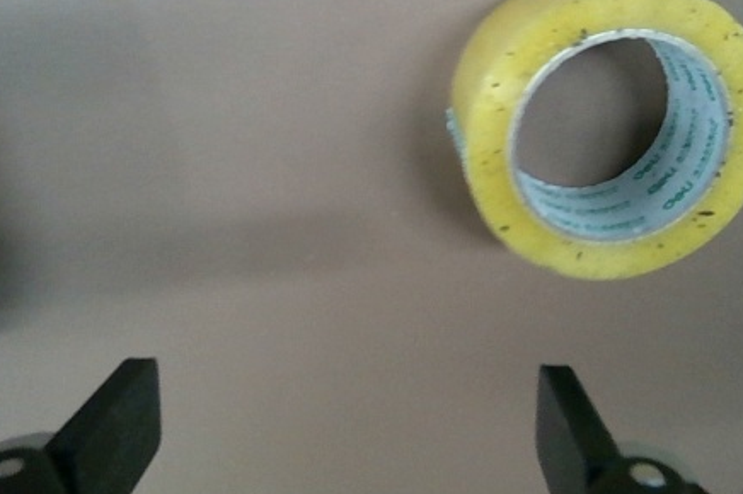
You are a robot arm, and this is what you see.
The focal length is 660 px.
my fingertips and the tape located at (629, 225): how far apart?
I estimate 13.8 cm.

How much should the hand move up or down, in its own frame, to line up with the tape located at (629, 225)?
Move 2.6 cm up.

